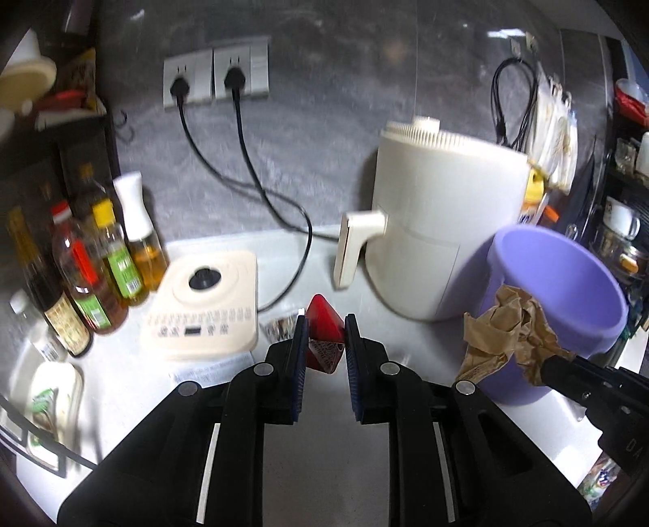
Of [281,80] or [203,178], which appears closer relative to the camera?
[281,80]

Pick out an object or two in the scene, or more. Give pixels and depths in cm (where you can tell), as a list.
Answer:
- purple bucket (568, 292)
- small folded wrapper (323, 339): 11.7 cm
- big cream air fryer (438, 235): 26.0 cm
- silver crumpled wrapper (279, 326): 30.4 cm
- white counter (325, 438): 20.4 cm

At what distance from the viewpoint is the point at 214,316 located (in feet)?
1.006

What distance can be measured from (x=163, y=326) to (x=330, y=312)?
0.281 metres

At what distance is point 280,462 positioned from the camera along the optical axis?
0.586 feet

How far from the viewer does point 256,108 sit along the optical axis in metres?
0.331

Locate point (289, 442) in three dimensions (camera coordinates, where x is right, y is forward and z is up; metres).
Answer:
(-0.034, 0.198, -0.181)

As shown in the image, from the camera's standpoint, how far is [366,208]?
0.472m

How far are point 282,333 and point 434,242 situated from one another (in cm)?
21.0

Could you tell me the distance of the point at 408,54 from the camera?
0.311m

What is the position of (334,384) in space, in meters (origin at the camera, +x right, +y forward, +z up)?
(0.013, 0.259, -0.142)

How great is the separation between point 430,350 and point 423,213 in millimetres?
180

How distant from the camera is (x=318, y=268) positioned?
0.449 m

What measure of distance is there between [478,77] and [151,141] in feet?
2.113

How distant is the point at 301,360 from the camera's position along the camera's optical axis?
0.089 metres

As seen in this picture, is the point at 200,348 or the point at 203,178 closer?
the point at 200,348

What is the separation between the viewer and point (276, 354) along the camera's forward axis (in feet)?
0.303

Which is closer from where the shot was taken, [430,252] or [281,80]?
[430,252]
